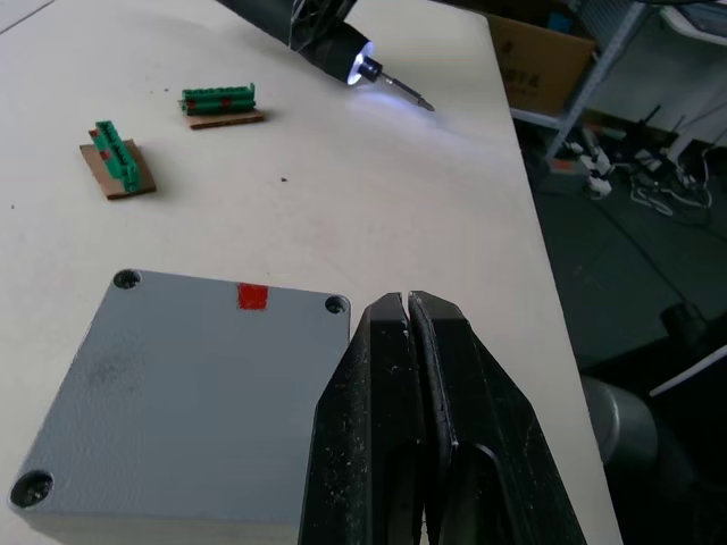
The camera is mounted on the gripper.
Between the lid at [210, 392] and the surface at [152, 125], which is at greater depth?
surface at [152, 125]

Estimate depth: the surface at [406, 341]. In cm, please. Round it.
7

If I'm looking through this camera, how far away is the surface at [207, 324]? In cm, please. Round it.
14

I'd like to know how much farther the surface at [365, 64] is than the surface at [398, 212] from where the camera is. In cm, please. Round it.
5

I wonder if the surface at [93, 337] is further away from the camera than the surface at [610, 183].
no

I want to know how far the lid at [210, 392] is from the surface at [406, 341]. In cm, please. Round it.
7

